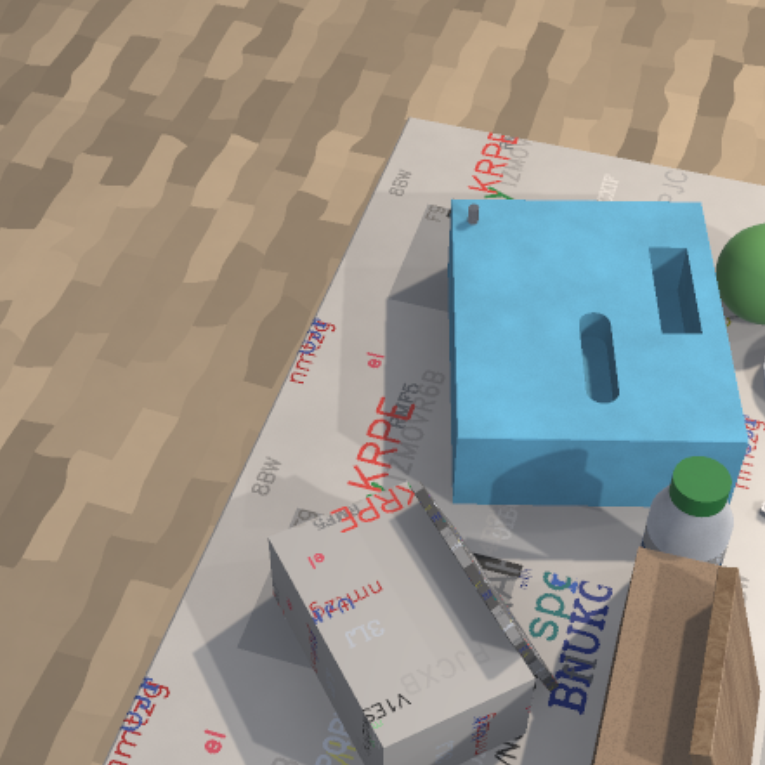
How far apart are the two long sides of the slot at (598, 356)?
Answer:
2 centimetres
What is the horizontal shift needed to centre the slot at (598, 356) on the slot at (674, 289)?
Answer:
8 centimetres
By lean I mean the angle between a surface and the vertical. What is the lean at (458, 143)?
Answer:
90°
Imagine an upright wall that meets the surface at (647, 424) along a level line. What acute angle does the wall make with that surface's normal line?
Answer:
0°
